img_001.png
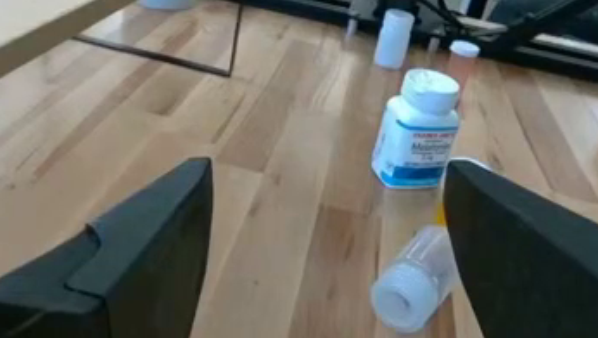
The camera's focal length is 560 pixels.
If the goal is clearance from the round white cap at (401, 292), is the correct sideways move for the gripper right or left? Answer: Left.
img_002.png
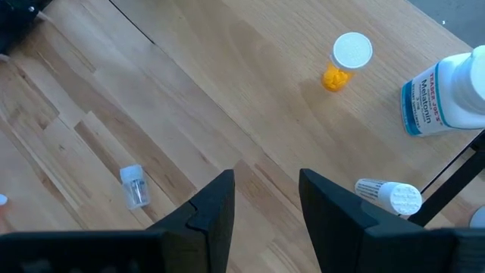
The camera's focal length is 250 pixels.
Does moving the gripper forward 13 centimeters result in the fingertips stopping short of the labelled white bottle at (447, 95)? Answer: No.
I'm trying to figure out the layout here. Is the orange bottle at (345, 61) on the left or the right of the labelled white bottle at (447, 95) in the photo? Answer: Left.
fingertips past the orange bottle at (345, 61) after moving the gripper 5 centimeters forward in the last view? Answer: No.
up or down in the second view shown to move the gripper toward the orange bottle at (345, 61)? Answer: Up.
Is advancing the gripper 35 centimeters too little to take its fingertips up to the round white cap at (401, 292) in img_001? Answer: No.
